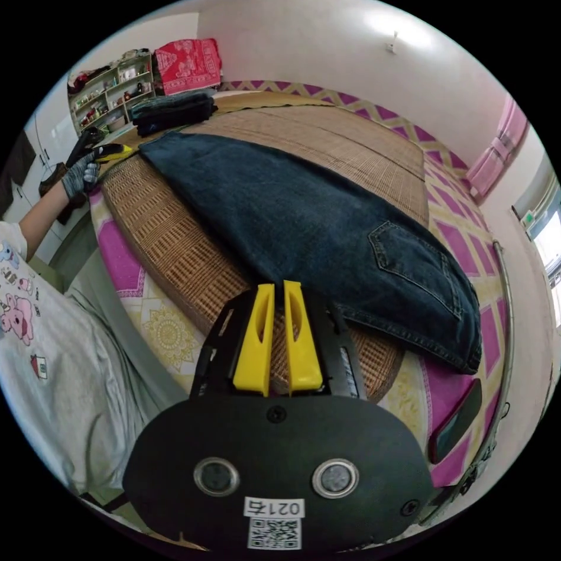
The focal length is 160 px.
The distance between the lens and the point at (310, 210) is 248 millimetres.
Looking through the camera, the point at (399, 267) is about 195 millimetres away.
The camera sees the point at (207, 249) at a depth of 214 millimetres.
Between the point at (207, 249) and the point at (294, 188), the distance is 185 millimetres.
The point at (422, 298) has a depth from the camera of 160 millimetres.
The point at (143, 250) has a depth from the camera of 207 millimetres.
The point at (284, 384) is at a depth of 151 millimetres.
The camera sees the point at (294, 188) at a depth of 273 millimetres.
